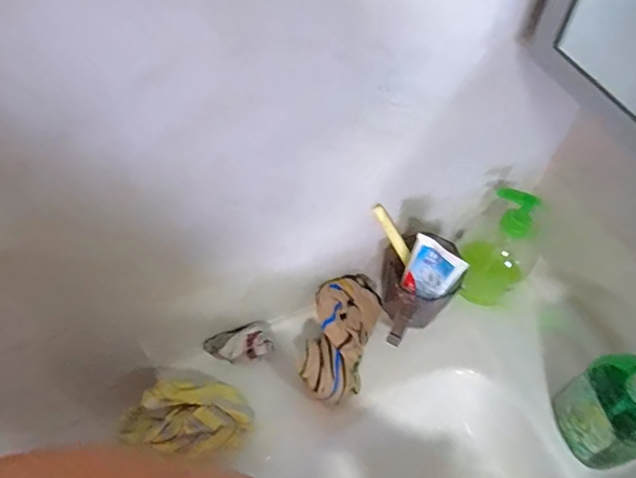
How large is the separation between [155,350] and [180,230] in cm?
18.7

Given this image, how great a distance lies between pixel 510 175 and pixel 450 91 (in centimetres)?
18.3

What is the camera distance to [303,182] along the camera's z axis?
0.41m

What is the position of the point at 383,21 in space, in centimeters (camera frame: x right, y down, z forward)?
(4.2, -14.0, 32.3)

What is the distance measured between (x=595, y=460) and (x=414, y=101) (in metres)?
0.39

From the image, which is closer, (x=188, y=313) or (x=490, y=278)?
(x=188, y=313)

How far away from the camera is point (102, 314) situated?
464 mm

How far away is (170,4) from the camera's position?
269 millimetres

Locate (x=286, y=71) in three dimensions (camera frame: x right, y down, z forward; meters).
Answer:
(-0.020, -0.108, 0.326)

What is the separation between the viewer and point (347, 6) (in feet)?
1.00

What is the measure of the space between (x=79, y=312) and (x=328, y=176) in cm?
25.3

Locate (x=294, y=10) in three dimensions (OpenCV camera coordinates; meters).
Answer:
(-0.014, -0.134, 0.296)

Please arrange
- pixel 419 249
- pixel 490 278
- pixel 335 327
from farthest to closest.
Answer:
pixel 490 278
pixel 335 327
pixel 419 249

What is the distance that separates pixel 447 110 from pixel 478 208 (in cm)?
19.9

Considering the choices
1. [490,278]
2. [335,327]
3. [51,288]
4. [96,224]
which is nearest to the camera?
[96,224]

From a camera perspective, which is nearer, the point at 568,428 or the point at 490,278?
the point at 568,428

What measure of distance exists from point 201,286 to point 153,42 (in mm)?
253

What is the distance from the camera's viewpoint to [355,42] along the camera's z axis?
32.7 cm

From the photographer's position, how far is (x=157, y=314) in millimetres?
497

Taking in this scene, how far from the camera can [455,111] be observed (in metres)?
0.41

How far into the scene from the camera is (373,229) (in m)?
0.52

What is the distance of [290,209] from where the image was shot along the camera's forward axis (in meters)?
0.43

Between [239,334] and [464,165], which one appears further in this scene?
[239,334]
